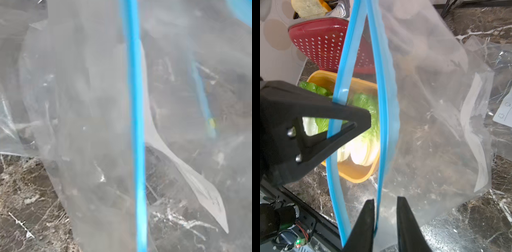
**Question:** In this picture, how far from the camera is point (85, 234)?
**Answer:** 37.0 centimeters

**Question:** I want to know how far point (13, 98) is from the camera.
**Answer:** 37.1 centimeters

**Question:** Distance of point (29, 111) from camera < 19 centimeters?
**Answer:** no

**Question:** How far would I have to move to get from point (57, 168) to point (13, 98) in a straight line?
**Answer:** 8.6 centimeters

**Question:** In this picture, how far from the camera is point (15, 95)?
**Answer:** 37.2 centimeters

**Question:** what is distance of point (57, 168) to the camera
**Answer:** 38.2 centimeters

